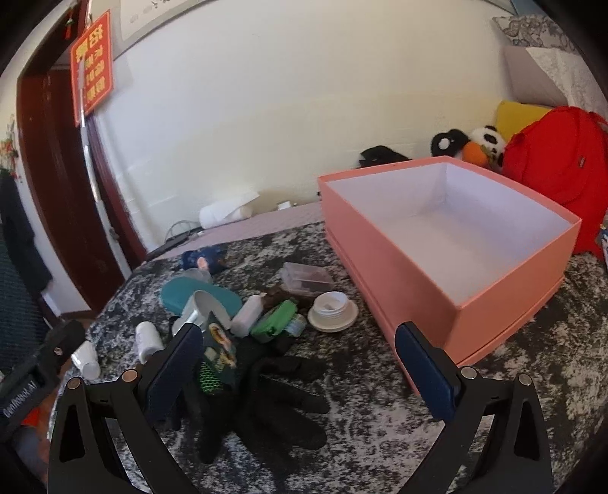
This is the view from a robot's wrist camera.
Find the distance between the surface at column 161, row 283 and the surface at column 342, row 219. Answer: roughly 42.9 cm
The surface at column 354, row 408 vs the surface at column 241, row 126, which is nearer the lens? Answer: The surface at column 354, row 408 sits closer.
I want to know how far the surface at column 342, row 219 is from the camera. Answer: Roughly 32.0 cm.
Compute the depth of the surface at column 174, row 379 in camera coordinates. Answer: 7.6 cm or so.
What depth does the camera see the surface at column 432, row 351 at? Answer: 7.7 cm, roughly.
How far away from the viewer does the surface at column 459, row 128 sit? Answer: Looks like 57.4 cm.
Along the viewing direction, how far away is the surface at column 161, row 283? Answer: Looks like 47.7 cm.
